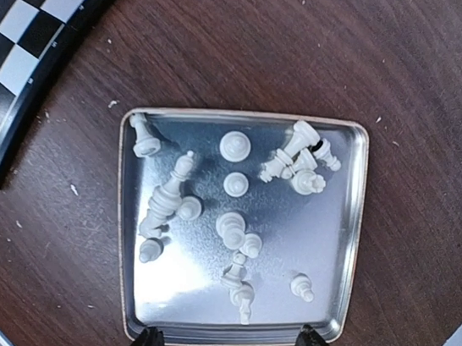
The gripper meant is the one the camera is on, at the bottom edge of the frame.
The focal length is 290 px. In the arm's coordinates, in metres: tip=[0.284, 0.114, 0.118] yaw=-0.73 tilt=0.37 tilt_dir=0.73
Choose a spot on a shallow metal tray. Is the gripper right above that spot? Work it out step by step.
Shallow metal tray: pixel (173, 293)
Going straight down, the gripper lands at: (221, 258)
Error right in the image ≈ -0.036 m
Error up in the image ≈ -0.028 m
Image right, in the arm's axes = (cos(yaw), sin(yaw)) = (cos(-0.73), sin(-0.73)) = (0.745, -0.667)
Image up, in the arm's axes = (-sin(yaw), cos(yaw)) = (0.667, 0.745)
Move = error right * image right + error up * image up = -0.036 * (0.745, -0.667) + (-0.028) * (0.667, 0.745) = (-0.045, 0.003) m
New position = tip + move = (0.284, 0.114) + (-0.045, 0.003) = (0.239, 0.117) m
Distance to move = sqrt((-0.045)^2 + 0.003^2) = 0.045 m
Lined up (within 0.02 m)? 0.045 >= 0.02, so no
